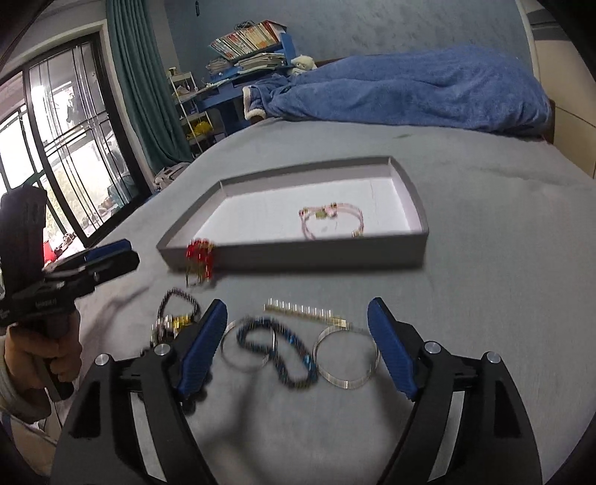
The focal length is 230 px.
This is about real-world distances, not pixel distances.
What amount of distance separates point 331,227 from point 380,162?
0.473 ft

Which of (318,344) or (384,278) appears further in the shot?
(384,278)

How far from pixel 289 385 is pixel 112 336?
0.711 ft

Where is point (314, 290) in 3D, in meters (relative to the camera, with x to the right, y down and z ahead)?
(0.017, 0.040, 0.194)

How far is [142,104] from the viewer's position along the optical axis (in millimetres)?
1355

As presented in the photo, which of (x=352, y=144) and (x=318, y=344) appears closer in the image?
(x=318, y=344)

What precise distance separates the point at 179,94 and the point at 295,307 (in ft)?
7.714

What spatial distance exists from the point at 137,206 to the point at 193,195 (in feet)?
6.213

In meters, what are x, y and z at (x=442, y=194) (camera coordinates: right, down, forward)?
(0.206, -0.070, 0.268)

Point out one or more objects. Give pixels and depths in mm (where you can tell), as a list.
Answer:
- gold bar chain (305, 311)
- window (56, 156)
- silver bangle (346, 358)
- shallow grey tray (335, 255): 193 mm
- gold tassel (199, 255): 217 mm
- blue beaded bracelet (283, 347)

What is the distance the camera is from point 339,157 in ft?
1.492

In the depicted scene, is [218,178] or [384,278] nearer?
[384,278]

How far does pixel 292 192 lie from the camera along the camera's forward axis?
0.350m

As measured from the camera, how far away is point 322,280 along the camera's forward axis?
0.658 ft

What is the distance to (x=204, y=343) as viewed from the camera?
0.269 feet

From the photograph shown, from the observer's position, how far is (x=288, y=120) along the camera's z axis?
0.955 metres

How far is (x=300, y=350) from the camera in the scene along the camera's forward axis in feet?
0.491

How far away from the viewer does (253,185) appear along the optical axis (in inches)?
14.89
